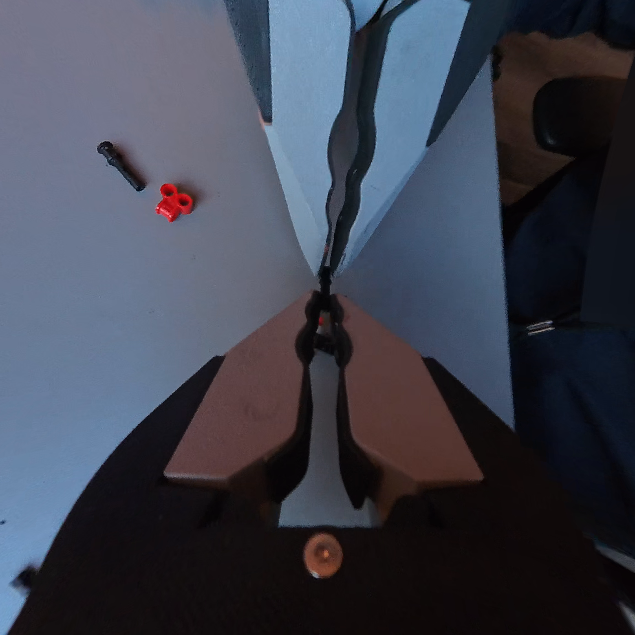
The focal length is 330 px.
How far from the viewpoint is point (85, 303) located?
0.15 metres

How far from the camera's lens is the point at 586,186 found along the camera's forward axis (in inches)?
9.76

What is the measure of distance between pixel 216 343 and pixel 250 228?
65 millimetres

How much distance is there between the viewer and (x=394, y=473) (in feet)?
0.21

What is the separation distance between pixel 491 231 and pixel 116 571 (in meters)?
0.26

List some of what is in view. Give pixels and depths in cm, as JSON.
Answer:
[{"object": "grey table", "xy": [62, 336], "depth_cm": 14.9}, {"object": "thin black pin", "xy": [325, 283], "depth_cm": 15.0}, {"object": "red connector", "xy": [174, 201], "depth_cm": 16.5}]

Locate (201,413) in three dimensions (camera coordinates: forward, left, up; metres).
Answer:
(0.078, 0.028, -0.023)

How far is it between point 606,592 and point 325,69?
0.463 feet

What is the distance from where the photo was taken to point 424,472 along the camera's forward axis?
0.06m

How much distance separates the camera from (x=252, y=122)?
191 mm

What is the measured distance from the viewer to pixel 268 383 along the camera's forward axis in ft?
0.28

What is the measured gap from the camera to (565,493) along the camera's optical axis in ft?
0.79

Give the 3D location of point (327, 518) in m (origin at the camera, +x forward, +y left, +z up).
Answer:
(0.172, -0.005, -0.107)

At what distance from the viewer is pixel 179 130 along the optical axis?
0.585 ft

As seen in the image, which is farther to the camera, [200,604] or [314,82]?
[314,82]

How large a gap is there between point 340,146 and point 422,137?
0.10m

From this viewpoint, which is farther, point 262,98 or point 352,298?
point 352,298

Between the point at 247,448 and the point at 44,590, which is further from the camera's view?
the point at 247,448
